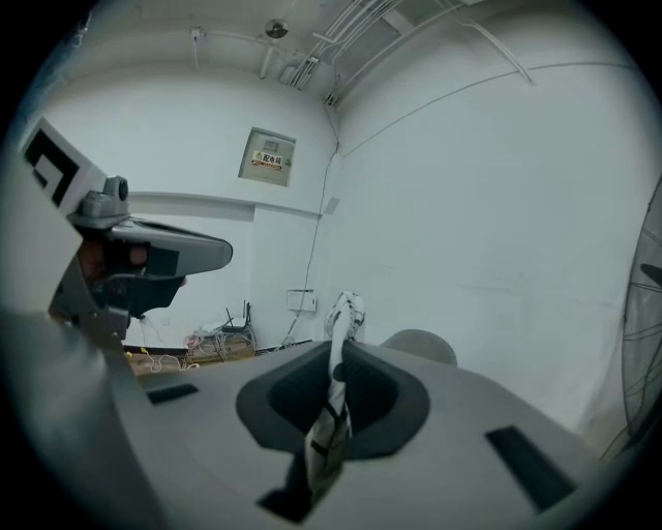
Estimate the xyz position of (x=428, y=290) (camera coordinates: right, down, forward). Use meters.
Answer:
(0.531, 0.142, 0.796)

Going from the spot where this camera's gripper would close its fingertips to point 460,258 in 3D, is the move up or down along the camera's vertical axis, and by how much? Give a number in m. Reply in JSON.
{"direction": "up", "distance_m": 0.088}

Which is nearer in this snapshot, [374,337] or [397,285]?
[397,285]

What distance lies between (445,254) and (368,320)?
73.4 cm

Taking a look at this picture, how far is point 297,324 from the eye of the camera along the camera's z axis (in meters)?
1.61

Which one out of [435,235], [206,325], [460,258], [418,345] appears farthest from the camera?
[206,325]

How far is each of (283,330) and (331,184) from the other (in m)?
1.64

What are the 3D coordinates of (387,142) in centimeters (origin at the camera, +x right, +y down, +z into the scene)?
(42.6, -99.5, 103.3)

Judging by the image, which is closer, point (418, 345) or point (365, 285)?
point (418, 345)

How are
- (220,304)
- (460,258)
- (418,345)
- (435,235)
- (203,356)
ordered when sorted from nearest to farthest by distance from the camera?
(418,345)
(460,258)
(435,235)
(203,356)
(220,304)

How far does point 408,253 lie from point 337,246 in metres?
0.77

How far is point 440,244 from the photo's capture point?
2.463 ft

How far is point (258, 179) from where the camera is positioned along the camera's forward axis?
126.4 centimetres

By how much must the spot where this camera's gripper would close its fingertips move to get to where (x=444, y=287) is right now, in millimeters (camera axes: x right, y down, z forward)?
(588, 64, 617)

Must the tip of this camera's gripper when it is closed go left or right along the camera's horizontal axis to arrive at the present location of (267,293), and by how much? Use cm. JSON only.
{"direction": "left", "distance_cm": 65.1}

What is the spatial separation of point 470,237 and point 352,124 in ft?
5.61

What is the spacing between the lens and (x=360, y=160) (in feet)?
4.27

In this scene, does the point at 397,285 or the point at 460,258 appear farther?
the point at 397,285

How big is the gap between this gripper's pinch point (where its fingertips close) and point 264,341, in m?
1.68

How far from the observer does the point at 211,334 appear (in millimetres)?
1018

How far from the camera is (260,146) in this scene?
1.23 metres

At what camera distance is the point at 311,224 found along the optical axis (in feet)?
5.36

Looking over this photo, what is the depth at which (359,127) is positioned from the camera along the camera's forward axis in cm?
130.3

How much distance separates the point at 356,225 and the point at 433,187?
0.69 metres

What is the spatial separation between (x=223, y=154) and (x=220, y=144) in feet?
0.39

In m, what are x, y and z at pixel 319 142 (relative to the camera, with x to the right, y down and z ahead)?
(-0.180, -1.420, 1.521)

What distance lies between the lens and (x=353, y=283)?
1.34m
